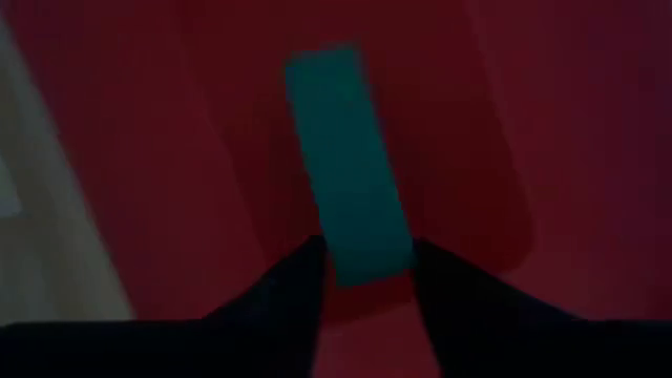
1. how long is the long green plastic brick
Give it in metres. Number only.
0.070
2. the long green plastic brick how wide
Give it in metres. Number only.
0.023
3. For this image, determine the depth of the long green plastic brick. Give it in metres. Number only.
0.099
